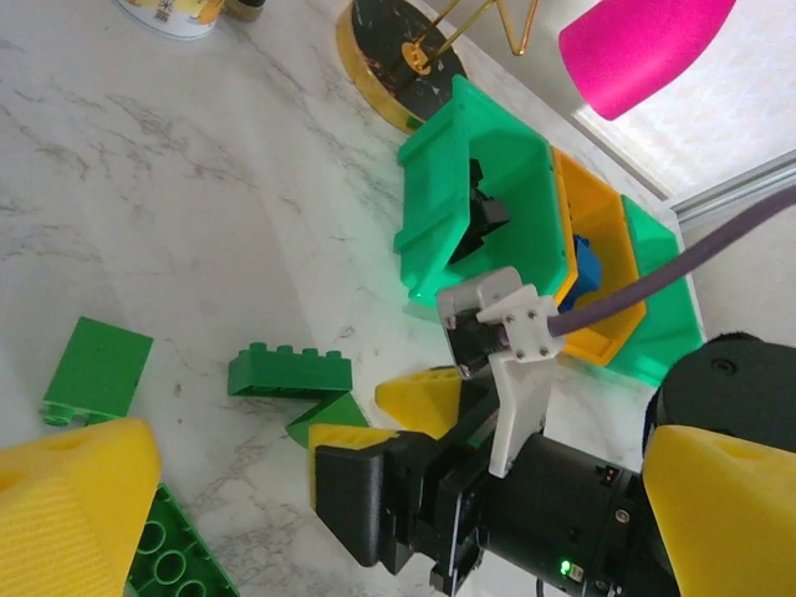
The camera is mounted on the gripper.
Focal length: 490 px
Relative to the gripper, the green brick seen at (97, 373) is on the left.
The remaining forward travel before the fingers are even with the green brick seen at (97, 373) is 9.3 cm.
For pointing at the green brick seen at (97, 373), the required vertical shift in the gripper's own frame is down.
